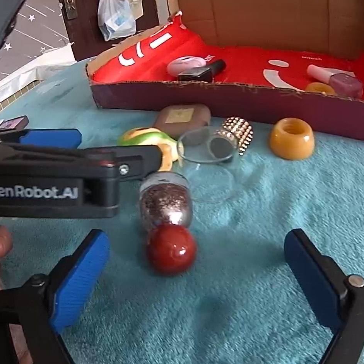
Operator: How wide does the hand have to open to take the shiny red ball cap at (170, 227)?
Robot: about 0.9 inches
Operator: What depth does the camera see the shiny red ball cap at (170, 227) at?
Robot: about 4.5 inches
